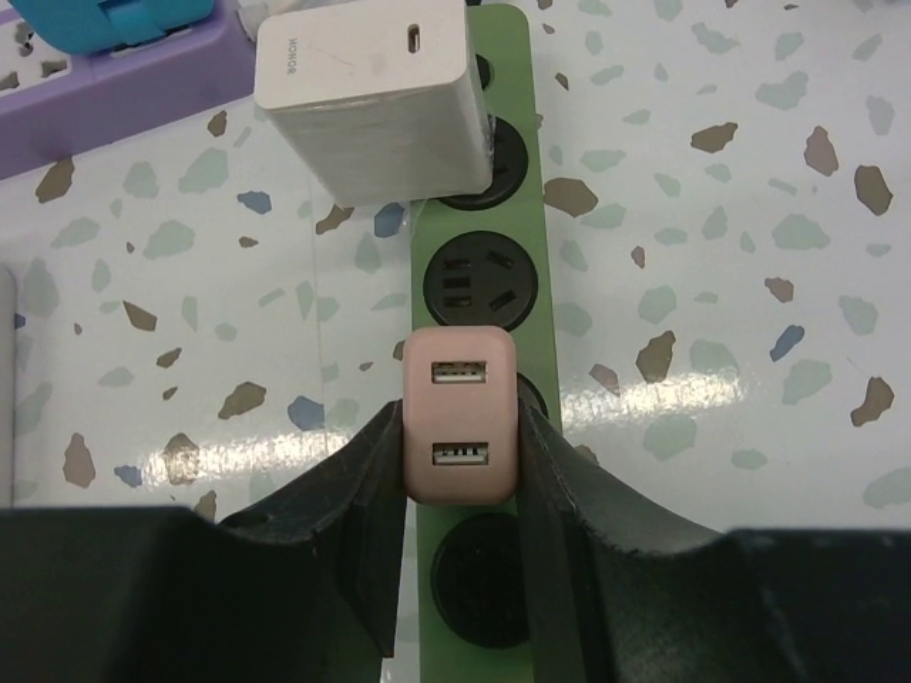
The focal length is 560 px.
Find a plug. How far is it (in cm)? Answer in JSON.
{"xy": [460, 401], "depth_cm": 12.3}
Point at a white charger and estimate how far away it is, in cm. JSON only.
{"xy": [367, 84], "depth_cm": 13.5}
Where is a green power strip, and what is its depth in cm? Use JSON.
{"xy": [453, 660], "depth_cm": 15.6}
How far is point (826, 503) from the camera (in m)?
0.184
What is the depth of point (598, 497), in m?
0.086
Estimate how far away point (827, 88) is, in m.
0.219
